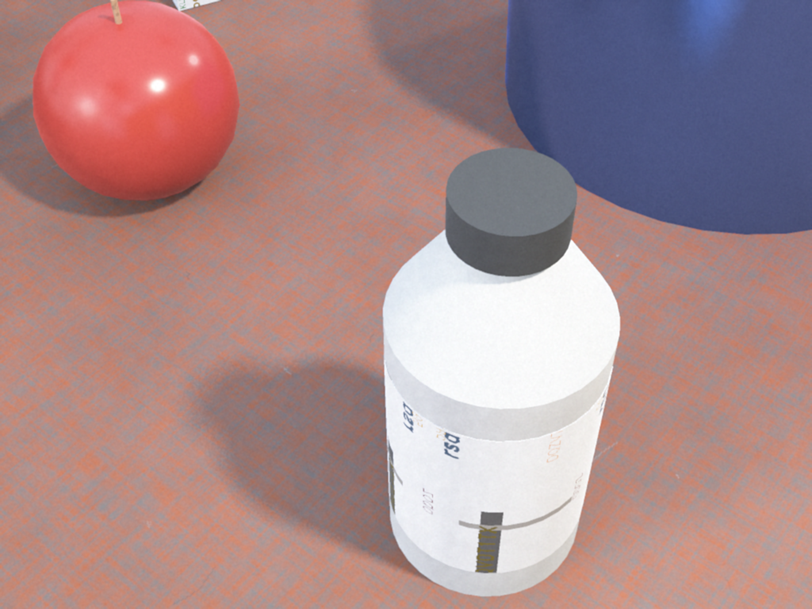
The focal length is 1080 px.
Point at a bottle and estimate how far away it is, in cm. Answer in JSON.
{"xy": [496, 378], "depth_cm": 25.6}
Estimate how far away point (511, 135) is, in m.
0.477
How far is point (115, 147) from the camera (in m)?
0.403
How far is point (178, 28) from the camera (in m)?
0.413
